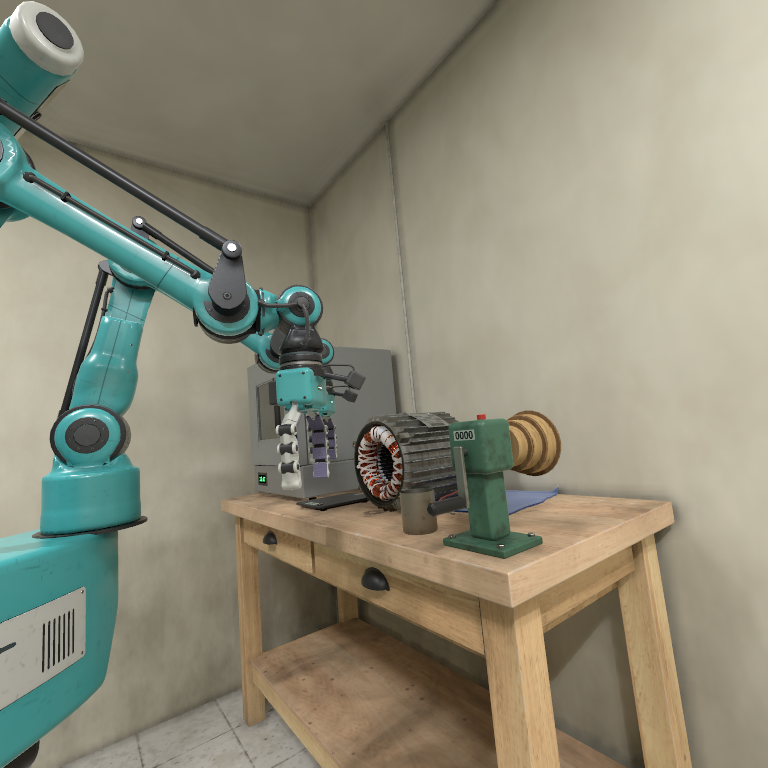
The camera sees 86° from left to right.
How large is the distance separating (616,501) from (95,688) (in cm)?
111.1

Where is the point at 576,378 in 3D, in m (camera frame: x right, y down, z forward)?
(0.542, -0.015, 1.153)

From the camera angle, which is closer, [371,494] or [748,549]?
[748,549]

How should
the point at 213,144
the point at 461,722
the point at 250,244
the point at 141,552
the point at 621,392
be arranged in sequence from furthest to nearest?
the point at 250,244, the point at 213,144, the point at 141,552, the point at 461,722, the point at 621,392

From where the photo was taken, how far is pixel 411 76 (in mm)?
1638

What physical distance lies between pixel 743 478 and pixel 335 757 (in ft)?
4.02

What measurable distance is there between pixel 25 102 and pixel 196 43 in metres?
1.02

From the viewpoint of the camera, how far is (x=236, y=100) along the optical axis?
5.503 ft

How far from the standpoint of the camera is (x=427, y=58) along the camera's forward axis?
1.56 metres

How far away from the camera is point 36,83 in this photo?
0.66m

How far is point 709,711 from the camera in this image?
35.77 inches

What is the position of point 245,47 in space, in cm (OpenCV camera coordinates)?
(-49.3, -119.7, 145.9)

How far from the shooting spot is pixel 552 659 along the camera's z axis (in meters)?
1.21

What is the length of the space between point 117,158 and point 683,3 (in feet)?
7.13

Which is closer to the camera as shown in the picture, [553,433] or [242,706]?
[553,433]

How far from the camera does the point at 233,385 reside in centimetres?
207.4

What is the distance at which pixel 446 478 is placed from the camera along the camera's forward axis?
45.70 inches

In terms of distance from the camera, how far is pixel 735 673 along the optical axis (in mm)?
873

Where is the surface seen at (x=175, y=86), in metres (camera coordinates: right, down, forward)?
(-0.808, -1.153, 1.589)

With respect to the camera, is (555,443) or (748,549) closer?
(555,443)

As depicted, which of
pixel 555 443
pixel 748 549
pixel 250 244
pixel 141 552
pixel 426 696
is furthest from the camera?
pixel 250 244

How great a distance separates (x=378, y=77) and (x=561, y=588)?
1.85m

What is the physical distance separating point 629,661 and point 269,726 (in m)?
1.41
